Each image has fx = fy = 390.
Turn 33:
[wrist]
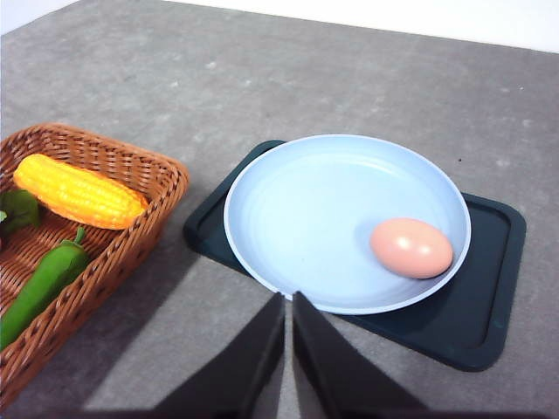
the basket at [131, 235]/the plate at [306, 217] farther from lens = the plate
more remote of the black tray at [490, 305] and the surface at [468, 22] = the surface at [468, 22]
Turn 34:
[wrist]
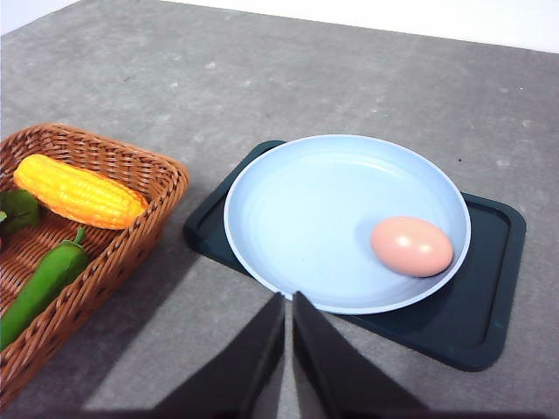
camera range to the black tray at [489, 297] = 29.3cm
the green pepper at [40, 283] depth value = 27.3cm
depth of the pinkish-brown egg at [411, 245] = 28.2cm
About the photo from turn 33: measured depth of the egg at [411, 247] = 28.1cm
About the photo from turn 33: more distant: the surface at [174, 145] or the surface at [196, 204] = the surface at [174, 145]
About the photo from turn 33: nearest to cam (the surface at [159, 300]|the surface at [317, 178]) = the surface at [159, 300]
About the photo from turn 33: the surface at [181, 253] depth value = 34.2cm
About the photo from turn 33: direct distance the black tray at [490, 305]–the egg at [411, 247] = 7.4cm
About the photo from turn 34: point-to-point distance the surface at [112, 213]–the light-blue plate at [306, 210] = 16.2cm
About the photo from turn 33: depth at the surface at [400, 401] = 6.8cm
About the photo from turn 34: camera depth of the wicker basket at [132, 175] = 35.6cm
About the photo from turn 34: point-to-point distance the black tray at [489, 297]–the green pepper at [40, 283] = 32.0cm
